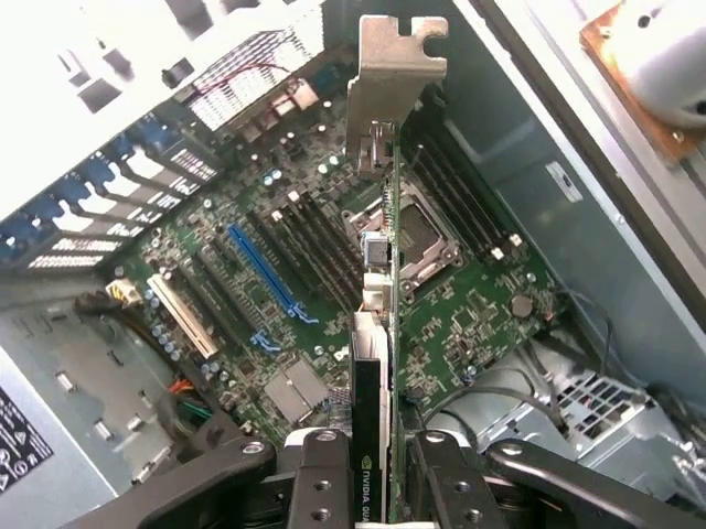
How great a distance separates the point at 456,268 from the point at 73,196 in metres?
0.301

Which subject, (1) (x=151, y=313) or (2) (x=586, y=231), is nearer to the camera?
(2) (x=586, y=231)

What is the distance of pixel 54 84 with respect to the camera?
1.315 feet

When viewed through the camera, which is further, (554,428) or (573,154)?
(554,428)

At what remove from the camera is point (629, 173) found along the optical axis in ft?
1.386

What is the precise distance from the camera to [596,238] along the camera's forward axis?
28.8 centimetres

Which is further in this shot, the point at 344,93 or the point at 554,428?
the point at 344,93

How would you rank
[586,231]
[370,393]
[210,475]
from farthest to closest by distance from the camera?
[586,231] → [370,393] → [210,475]

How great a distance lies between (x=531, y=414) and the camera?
31.9cm

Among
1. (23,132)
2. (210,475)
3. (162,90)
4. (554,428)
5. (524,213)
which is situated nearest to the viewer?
(210,475)

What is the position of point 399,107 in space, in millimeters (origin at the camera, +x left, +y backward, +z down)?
(-15, -132, -49)

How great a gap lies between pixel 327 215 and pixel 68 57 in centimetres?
26.5

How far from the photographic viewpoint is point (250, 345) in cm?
39.0

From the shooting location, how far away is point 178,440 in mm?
321

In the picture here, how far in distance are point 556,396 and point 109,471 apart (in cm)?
36.9

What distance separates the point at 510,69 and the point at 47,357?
329mm

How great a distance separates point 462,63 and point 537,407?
0.843ft

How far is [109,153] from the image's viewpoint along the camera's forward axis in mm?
269

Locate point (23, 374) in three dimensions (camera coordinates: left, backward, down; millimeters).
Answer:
(187, -245, 60)

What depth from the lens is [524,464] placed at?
9.2 centimetres

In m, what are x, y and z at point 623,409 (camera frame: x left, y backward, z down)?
(-0.212, -0.335, 0.109)

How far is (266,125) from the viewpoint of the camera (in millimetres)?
372

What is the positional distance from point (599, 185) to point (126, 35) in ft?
1.365
